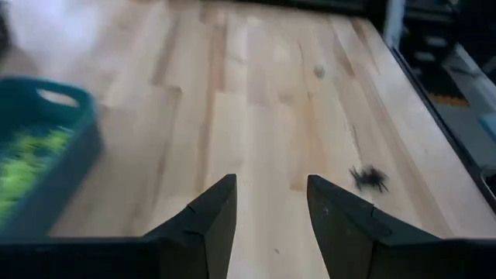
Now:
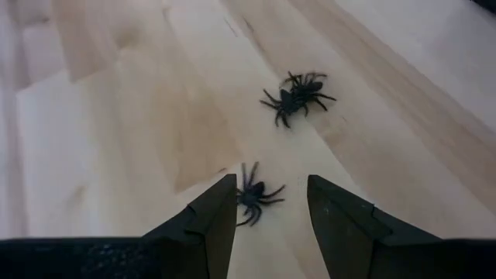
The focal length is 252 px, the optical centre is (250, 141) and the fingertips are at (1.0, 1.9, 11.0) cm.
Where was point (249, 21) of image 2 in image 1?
[355, 127]
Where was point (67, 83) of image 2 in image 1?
[245, 103]
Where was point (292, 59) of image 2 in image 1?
[372, 158]
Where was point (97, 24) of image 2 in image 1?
[270, 80]
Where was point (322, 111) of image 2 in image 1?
[379, 192]
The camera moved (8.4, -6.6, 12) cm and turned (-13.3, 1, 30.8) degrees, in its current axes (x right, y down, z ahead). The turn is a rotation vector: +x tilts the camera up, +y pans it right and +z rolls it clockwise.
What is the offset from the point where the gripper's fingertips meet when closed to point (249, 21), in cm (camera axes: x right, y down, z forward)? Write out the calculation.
Same point in image 1: (355, 127)
Lens distortion: small
Without the rotation = (355, 127) rotated by (13.3, -1, -30.8) degrees = (318, 15)
Parallax in x = 318 - 249 = 69 px
Pixels from centre = 318 - 250 = 68 px
Depth = (focal length * move right - pixels from centre * move ahead) / parallax = (252 * 8.4 - 68 * 12) / 69 = (2116.8 - 816) / 69 = 1300.8 / 69 = 18.9 cm
Right of the camera ≈ 0.0 cm
Down from the camera ≈ -9.1 cm
From the fingertips = (right, down, depth) - fingertips = (0.0, -9.1, 18.9) - (1.0, 1.9, 11.0) = (-1.0, -11.0, 7.9) cm
Would closing now pinch that exact spot? no
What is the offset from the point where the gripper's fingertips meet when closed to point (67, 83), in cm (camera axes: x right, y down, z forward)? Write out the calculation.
Same point in image 1: (245, 103)
Lens distortion: small
Without the rotation = (245, 103) rotated by (13.3, -1, -30.8) degrees = (204, 53)
Parallax in x = 204 - 67 = 137 px
Pixels from centre = 204 - 250 = -46 px
Depth = (focal length * move right - pixels from centre * move ahead) / parallax = (252 * 8.4 - (-46) * 12) / 137 = (2116.8 - (-552)) / 137 = 2668.8 / 137 = 19.5 cm
Right of the camera ≈ -14.4 cm
Down from the camera ≈ -4.6 cm
From the fingertips = (right, down, depth) - fingertips = (-14.4, -4.6, 19.5) - (1.0, 1.9, 11.0) = (-15.4, -6.5, 8.5) cm
Would closing now pinch that exact spot? no
